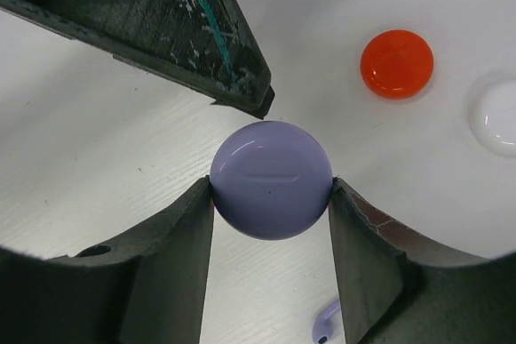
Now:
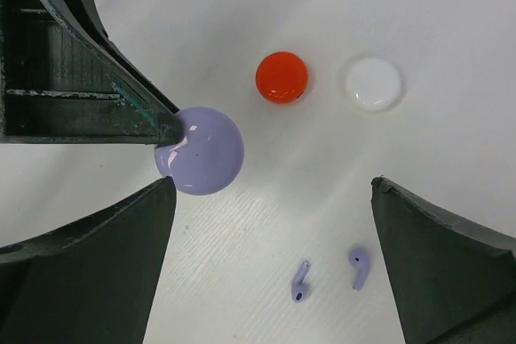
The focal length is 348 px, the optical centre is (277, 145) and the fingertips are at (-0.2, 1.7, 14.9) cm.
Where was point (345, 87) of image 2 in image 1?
[476, 107]
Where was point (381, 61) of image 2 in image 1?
out of view
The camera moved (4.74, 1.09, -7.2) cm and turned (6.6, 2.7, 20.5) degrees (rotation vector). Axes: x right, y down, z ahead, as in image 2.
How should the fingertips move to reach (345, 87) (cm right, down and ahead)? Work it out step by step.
Match in image 1: (476, 107)
Lens distortion: small
Corrected for the turn = (476, 107) rotated by (-6.6, -2.7, -20.5) degrees = (434, 85)
Disparity in x = 434 - 345 = 89 px
Pixels from centre = 434 - 277 = 157 px
Depth = (focal length * move right - pixels from centre * move ahead) / disparity = (348 * 4.74 - 157 * (-7.2)) / 89 = (1649.52 - (-1130.4)) / 89 = 2779.92 / 89 = 31.2 cm
Right of the camera = (x - centre x) * depth / focal length = (345 - 277) * 31.2 / 348 = 6.1 cm
Down from the camera = (y - centre y) * depth / focal length = (87 - 145) * 31.2 / 348 = -5.2 cm
Offset = (right, down, depth) - fingertips = (6.1, -5.2, 31.2) - (-0.2, 1.7, 14.9) = (6.3, -6.9, 16.3) cm
Is that point where the fingertips would close? no
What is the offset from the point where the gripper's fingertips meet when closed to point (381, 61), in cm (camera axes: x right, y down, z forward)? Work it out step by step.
Match in image 1: out of view, so can't triangulate
Estimated depth: about 29.8 cm
Right of the camera = (x - centre x) * depth / focal length = (381 - 277) * 29.8 / 348 = 8.9 cm
Down from the camera = (y - centre y) * depth / focal length = (61 - 145) * 29.8 / 348 = -7.2 cm
Offset = (right, down, depth) - fingertips = (8.9, -7.2, 29.8) - (-0.2, 1.7, 14.9) = (9.1, -8.9, 14.9) cm
Is that point where the fingertips would close? no
